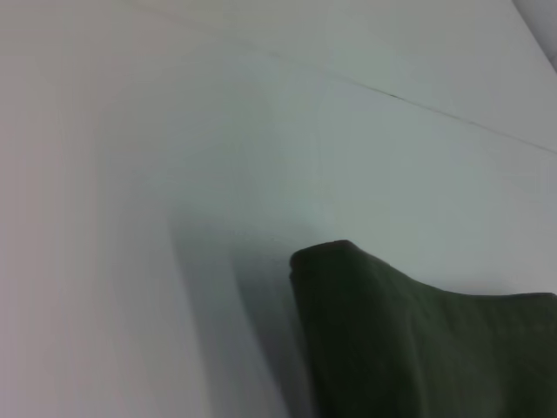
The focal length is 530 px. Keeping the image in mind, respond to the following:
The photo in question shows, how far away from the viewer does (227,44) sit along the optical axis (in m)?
0.297

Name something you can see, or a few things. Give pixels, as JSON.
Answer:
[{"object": "shirt", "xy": [418, 340]}]

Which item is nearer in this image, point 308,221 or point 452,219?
point 308,221

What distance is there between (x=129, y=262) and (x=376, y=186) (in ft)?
0.567

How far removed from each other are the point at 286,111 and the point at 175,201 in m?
0.109

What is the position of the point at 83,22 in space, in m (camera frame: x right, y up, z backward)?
(-0.084, 0.085, -0.238)

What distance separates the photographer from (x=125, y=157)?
21.4cm

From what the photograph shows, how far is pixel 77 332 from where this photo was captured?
167 millimetres

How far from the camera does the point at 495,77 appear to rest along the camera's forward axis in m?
0.570

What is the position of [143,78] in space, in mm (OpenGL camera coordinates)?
(-59, 61, -242)

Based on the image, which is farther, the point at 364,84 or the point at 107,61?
the point at 364,84

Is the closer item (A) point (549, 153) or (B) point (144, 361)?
(B) point (144, 361)

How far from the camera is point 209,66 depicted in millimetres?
277

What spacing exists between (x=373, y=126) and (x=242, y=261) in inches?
6.78

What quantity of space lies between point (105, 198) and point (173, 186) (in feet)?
0.102

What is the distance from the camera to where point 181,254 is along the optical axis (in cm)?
20.5

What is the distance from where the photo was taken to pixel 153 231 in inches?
8.00

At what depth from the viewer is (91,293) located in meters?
0.176
